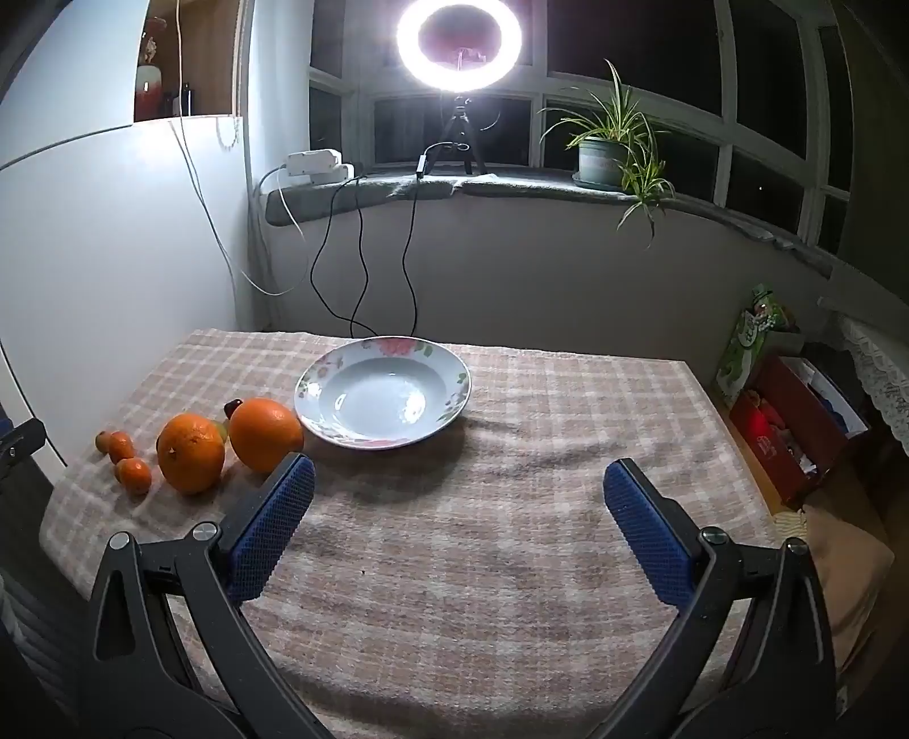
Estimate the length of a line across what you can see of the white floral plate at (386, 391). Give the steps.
True size ≈ 17.7 cm
Edges: (294, 400), (471, 386)
Apparent size = √((471 − 294)² + (400 − 386)²) = 178 px
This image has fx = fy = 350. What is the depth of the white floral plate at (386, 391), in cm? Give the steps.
Depth = focal length × true size ÷ apparent size = 350 × 17.7 ÷ 178 = 34.8 cm
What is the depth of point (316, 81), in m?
0.768
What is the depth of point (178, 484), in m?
0.220
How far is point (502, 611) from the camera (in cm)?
18.4
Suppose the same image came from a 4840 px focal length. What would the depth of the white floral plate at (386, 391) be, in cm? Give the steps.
Depth = focal length × true size ÷ apparent size = 4840 × 17.7 ÷ 178 = 481.3 cm
